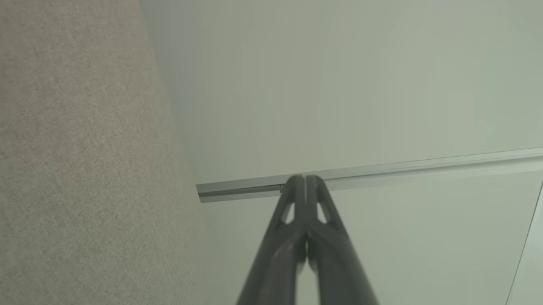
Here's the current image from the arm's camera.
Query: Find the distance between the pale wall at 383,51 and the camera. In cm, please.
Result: about 65.1 centimetres
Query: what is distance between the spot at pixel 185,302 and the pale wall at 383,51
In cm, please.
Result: about 61.6 centimetres
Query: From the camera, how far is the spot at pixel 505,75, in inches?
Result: about 25.5 inches
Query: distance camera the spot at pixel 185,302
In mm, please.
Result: about 338 millimetres
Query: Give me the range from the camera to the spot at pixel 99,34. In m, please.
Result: about 0.260 metres
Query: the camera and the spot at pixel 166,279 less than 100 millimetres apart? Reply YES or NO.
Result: NO
